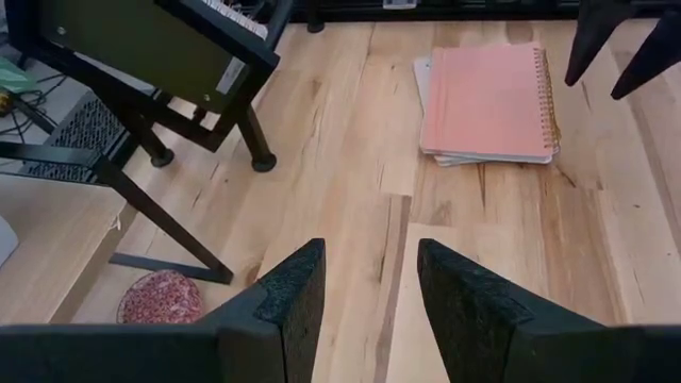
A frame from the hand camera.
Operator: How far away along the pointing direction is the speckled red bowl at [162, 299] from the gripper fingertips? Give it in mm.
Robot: approximately 136 mm
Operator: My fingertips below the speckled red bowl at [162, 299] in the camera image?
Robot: no
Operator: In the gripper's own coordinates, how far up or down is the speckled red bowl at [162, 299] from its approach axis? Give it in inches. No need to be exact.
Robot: down 5 in
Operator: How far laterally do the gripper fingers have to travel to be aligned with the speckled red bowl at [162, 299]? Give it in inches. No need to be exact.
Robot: left 6 in
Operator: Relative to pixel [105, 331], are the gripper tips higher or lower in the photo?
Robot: higher
